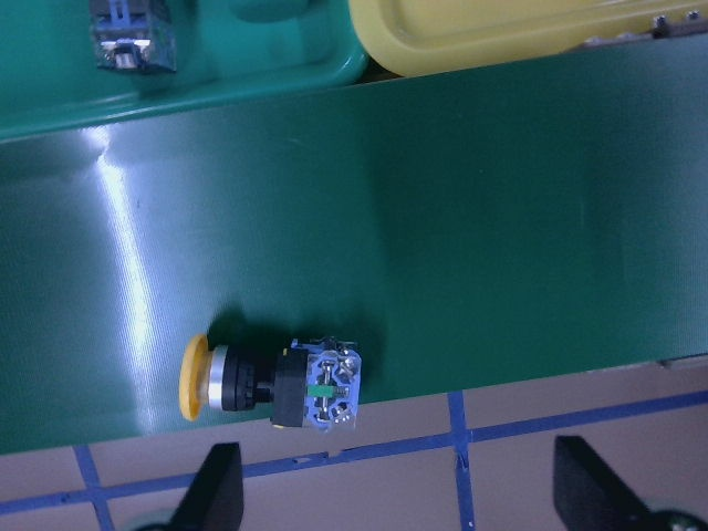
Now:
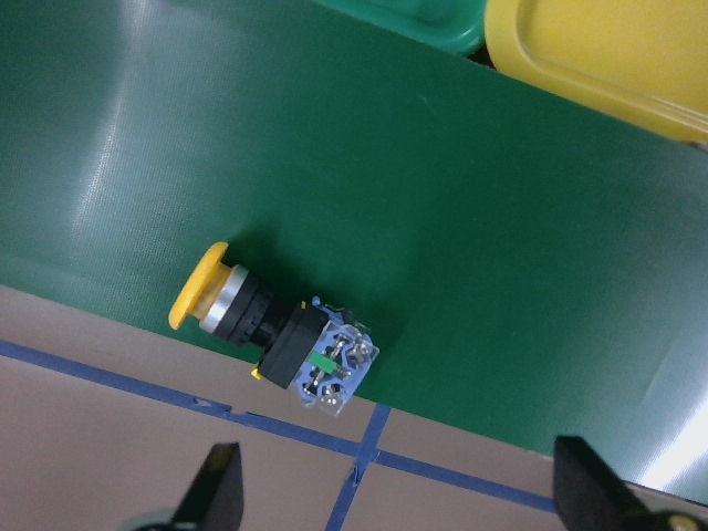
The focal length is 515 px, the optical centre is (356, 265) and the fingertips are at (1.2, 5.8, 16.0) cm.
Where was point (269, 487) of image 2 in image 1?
[393, 504]
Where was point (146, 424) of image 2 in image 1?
[265, 499]
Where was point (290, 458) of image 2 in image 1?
[398, 472]
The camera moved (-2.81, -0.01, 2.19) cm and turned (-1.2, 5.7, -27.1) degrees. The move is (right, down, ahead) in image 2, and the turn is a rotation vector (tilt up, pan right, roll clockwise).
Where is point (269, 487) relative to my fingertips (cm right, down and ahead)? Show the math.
Same point in image 1: (393, 504)
Lens distortion: small
Corrected for the turn = (393, 504) rotated by (1.2, -5.7, 27.1) degrees = (233, 472)
Parallax in x = 233 - 269 = -36 px
Pixels from centre = 233 - 356 = -123 px
Depth = (focal length * move right - pixels from centre * move ahead) / parallax = (515 * (-2.81) - (-123) * 2.19) / (-36) = (-1447.15 - (-269.37)) / (-36) = -1177.78 / (-36) = 32.7 cm
Right of the camera = (x - centre x) * depth / focal length = (269 - 356) * 32.7 / 515 = -5.5 cm
Down from the camera = (y - centre y) * depth / focal length = (487 - 265) * 32.7 / 515 = 14.1 cm
From the fingertips = (right, down, depth) - fingertips = (-5.5, 14.1, 32.7) - (1.2, 5.8, 16.0) = (-6.7, 8.3, 16.7) cm
Between the fingers? no
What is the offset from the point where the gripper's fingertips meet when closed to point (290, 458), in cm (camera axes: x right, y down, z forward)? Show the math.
Same point in image 1: (398, 472)
Lens distortion: small
Corrected for the turn = (398, 472) rotated by (1.2, -5.7, 27.1) degrees = (252, 446)
Parallax in x = 252 - 290 = -38 px
Pixels from centre = 252 - 356 = -104 px
Depth = (focal length * move right - pixels from centre * move ahead) / parallax = (515 * (-2.81) - (-104) * 2.19) / (-38) = (-1447.15 - (-227.76)) / (-38) = -1219.39 / (-38) = 32.1 cm
Right of the camera = (x - centre x) * depth / focal length = (290 - 356) * 32.1 / 515 = -4.1 cm
Down from the camera = (y - centre y) * depth / focal length = (458 - 265) * 32.1 / 515 = 12.0 cm
From the fingertips = (right, down, depth) - fingertips = (-4.1, 12.0, 32.1) - (1.2, 5.8, 16.0) = (-5.3, 6.2, 16.1) cm
Between the fingers? no
